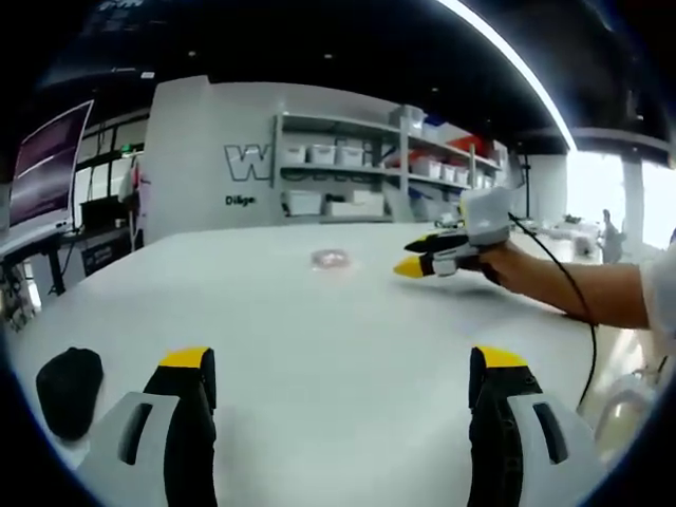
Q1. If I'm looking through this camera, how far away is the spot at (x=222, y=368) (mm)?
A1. ~143 mm

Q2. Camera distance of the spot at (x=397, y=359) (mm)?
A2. ~166 mm

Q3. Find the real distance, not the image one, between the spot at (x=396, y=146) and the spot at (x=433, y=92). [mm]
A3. ~1237 mm

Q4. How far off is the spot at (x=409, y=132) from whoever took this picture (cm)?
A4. ~281.5 cm

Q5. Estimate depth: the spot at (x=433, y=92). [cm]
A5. ~278.2 cm

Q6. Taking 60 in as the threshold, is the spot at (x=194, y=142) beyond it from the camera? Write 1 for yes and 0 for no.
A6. 1

